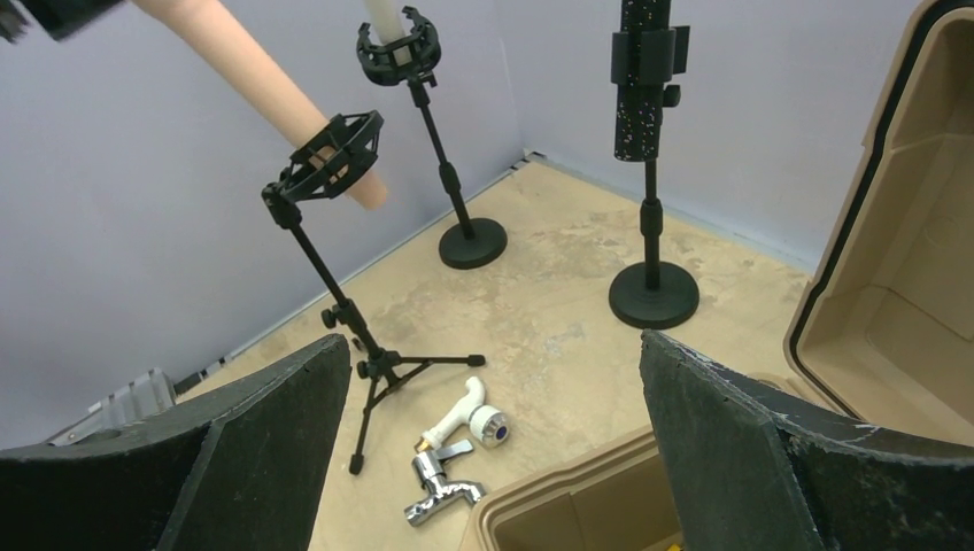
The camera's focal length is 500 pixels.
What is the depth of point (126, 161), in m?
0.609
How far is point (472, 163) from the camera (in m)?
0.938
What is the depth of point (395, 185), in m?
0.856
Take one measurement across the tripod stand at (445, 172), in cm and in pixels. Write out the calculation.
Physical size ≈ 32.4 cm
Opposite edges: (396, 41), (481, 267)
Apparent size = √((481 - 396)² + (267 - 41)²) = 241 px
